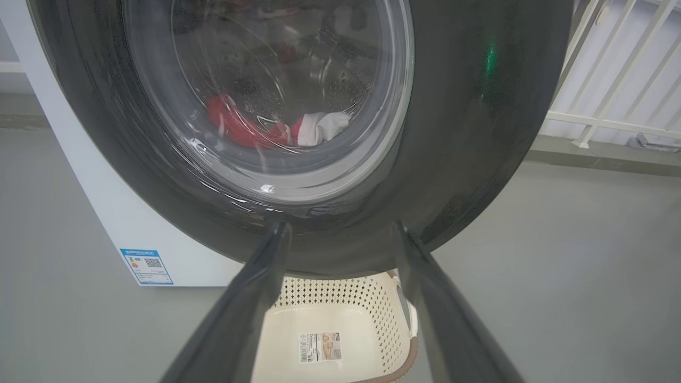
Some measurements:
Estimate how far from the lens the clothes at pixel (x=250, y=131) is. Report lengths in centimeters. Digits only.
42.1
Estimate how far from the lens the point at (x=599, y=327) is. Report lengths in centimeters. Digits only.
61.3
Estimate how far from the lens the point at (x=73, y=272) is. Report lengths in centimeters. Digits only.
57.8
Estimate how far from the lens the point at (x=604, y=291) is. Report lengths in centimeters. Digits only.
70.9
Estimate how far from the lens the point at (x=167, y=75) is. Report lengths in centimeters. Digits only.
33.4
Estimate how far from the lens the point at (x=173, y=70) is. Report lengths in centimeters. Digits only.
34.1
